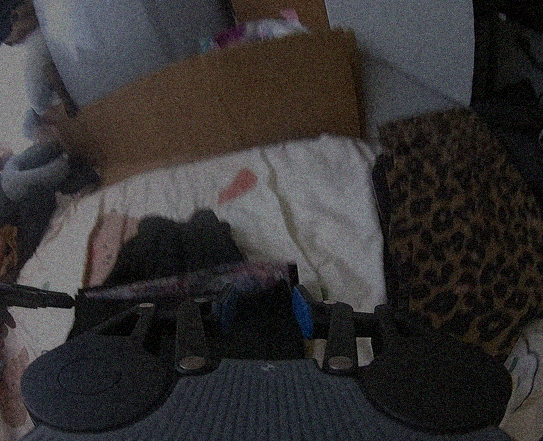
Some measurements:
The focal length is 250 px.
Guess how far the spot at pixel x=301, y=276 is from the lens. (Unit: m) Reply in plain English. Close to 0.269 m.
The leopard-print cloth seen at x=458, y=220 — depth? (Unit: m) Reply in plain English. Looks like 0.177 m.
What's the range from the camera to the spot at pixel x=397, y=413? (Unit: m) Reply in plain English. 0.036 m or so.
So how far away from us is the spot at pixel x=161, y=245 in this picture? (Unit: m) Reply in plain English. Somewhere near 0.289 m.
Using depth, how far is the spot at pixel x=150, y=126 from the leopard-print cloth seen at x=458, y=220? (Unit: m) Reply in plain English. 0.606 m
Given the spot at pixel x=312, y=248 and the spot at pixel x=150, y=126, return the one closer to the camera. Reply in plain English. The spot at pixel x=312, y=248 is closer to the camera.
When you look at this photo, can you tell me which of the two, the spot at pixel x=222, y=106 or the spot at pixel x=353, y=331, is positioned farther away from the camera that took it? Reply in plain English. The spot at pixel x=222, y=106, by depth.
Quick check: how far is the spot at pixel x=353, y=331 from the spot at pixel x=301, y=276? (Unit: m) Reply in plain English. Just about 0.198 m.
